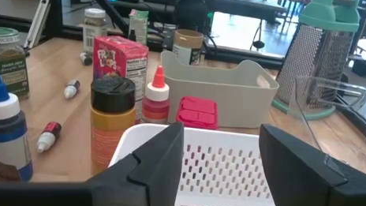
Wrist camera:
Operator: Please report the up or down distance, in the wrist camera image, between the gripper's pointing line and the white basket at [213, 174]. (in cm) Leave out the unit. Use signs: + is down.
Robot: 12.9
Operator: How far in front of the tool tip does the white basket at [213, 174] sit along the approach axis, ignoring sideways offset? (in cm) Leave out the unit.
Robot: 13.0
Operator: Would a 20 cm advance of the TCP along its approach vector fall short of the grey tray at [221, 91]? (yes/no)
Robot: yes
